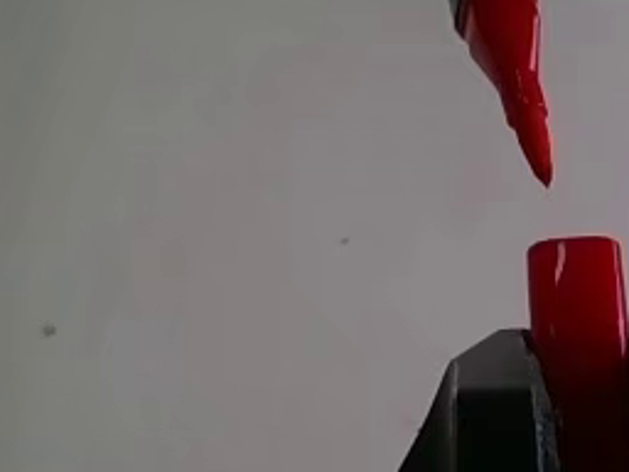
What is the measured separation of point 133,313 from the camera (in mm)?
207

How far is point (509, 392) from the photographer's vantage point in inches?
2.89

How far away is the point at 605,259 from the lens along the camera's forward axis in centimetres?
9.8

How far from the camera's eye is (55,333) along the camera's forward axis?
20.4 centimetres

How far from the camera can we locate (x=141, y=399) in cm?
19.9

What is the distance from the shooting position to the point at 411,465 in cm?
7.2

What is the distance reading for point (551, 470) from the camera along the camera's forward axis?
0.224 feet

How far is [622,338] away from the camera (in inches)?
3.64

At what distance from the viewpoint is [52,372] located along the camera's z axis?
7.88 inches
